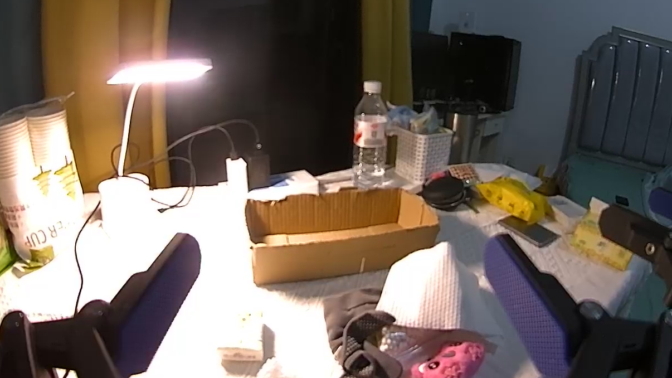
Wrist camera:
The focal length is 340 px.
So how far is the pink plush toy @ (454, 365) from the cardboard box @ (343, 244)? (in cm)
About 20.2 cm.
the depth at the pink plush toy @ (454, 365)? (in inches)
About 9.9 in.
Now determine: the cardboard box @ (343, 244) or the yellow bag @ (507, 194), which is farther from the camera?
The yellow bag.
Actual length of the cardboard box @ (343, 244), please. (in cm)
About 27.6 cm.
